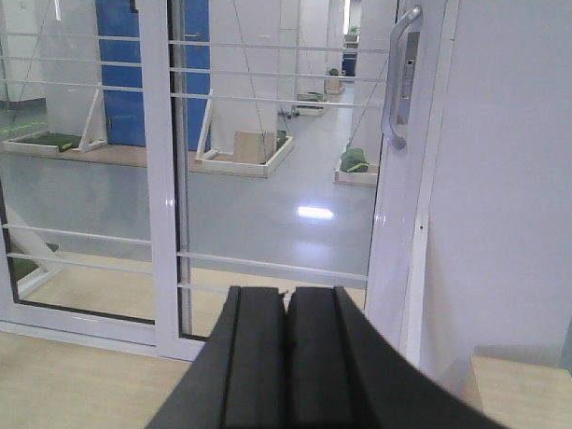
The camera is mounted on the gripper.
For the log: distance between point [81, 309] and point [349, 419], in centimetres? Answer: 163.0 cm
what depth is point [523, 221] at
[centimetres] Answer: 115.2 cm
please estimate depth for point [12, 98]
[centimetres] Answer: 133.7 cm
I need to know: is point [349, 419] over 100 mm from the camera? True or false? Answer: false
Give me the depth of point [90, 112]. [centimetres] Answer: 127.2 cm
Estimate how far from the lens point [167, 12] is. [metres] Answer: 1.179 m
